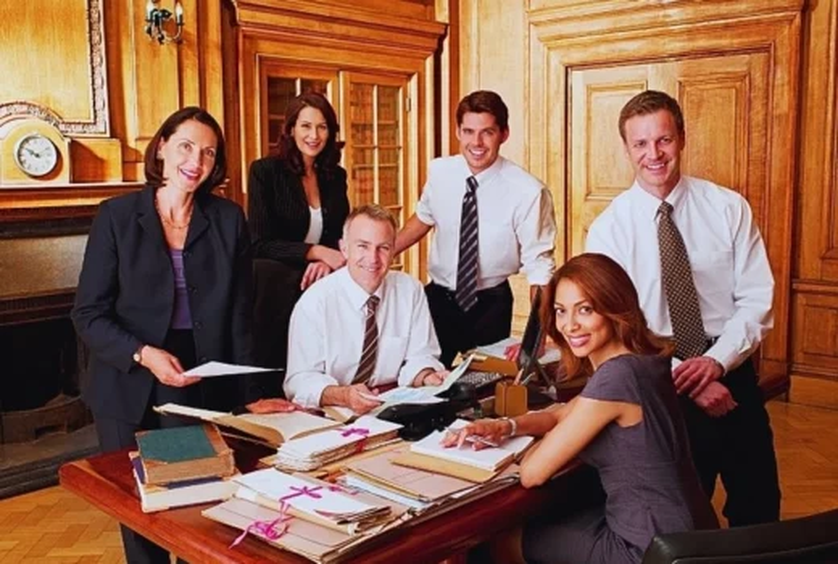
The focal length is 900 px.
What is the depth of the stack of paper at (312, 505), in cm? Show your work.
Opposite edges: (238, 475), (381, 522)
True size ≈ 26.9 cm
Apparent size = sqrt((381 - 238)^2 + (522 - 475)^2) = 151 px
Depth = focal length * true size / apparent size = 900 * 26.9 / 151 = 160.3 cm
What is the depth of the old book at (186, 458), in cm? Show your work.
Opposite edges: (140, 460), (231, 448)
True size ≈ 18.4 cm
Apparent size = sqrt((231 - 140)^2 + (460 - 448)^2) = 92 px
Depth = focal length * true size / apparent size = 900 * 18.4 / 92 = 180.0 cm
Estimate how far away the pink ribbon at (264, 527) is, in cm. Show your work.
Opposite edges: (230, 545), (291, 516)
True size ≈ 11.5 cm
Apparent size = sqrt((291 - 230)^2 + (545 - 516)^2) = 68 px
Depth = focal length * true size / apparent size = 900 * 11.5 / 68 = 152.2 cm
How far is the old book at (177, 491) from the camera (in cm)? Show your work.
Opposite edges: (136, 492), (232, 476)
True size ≈ 18.8 cm
Apparent size = sqrt((232 - 136)^2 + (492 - 476)^2) = 97 px
Depth = focal length * true size / apparent size = 900 * 18.8 / 97 = 174.4 cm
